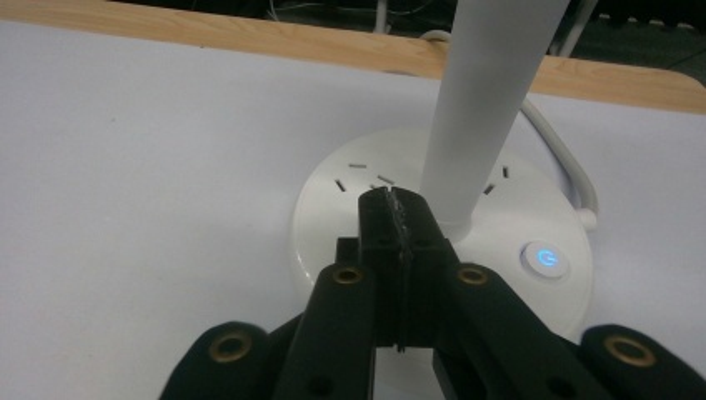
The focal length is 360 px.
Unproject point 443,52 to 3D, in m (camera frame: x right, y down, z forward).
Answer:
(0.084, -0.135, 0.331)

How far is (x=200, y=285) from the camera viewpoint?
155mm

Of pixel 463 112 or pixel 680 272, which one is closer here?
pixel 463 112

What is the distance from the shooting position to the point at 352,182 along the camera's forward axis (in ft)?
0.511

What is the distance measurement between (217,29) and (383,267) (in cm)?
34.4

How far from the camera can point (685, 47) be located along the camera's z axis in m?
1.684

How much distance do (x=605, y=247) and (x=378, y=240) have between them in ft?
0.494

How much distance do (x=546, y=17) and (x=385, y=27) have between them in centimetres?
177.2

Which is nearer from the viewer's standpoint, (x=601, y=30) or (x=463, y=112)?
(x=463, y=112)

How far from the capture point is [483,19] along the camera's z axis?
0.255ft

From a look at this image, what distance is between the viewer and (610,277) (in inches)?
6.43

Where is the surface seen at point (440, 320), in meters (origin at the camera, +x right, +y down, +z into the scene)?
(0.018, 0.025, 0.074)

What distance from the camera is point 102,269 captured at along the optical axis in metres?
0.159

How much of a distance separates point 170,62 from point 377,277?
0.862 feet

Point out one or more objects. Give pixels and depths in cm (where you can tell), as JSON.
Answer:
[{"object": "white cord", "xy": [565, 157]}, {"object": "stem", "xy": [487, 107], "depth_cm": 9.3}, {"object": "round button", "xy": [543, 259], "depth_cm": 13.2}]

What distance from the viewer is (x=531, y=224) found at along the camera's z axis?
14.3cm

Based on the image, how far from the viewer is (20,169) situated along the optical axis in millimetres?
195

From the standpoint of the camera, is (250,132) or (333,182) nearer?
(333,182)
